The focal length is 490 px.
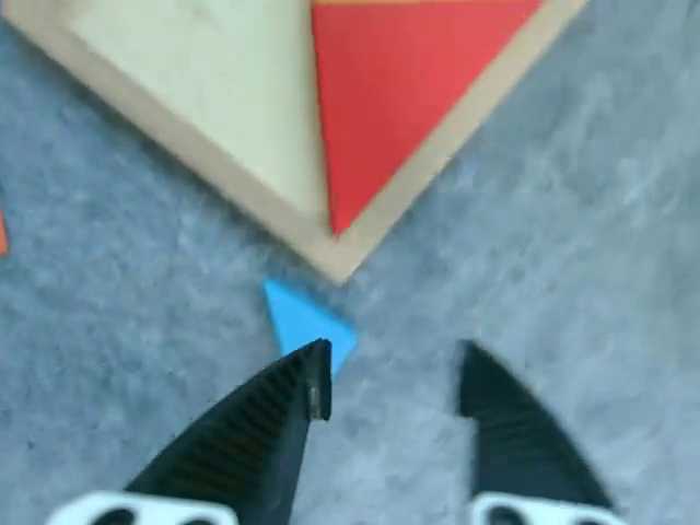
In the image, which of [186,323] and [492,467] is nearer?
[492,467]

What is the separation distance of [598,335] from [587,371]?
1.3 centimetres

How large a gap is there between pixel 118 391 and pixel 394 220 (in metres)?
0.104

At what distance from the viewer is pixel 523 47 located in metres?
0.143

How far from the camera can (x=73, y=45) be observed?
137 mm

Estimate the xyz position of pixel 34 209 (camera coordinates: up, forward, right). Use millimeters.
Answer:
(16, 149, -99)

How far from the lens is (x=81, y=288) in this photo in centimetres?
15.3

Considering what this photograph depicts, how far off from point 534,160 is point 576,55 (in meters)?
0.034

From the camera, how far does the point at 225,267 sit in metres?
0.155

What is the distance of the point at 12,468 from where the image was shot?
16.1 cm

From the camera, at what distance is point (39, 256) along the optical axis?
5.94 inches

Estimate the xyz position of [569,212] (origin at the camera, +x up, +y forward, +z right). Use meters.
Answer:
(0.016, 0.160, 0.067)

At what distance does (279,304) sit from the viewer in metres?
0.150

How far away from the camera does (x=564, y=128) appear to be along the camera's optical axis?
15.6cm

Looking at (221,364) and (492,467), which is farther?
(221,364)

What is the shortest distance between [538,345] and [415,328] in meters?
0.042

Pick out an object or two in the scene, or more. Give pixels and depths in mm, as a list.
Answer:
- light blue triangle (307, 326): 152 mm

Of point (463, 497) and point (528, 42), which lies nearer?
point (528, 42)
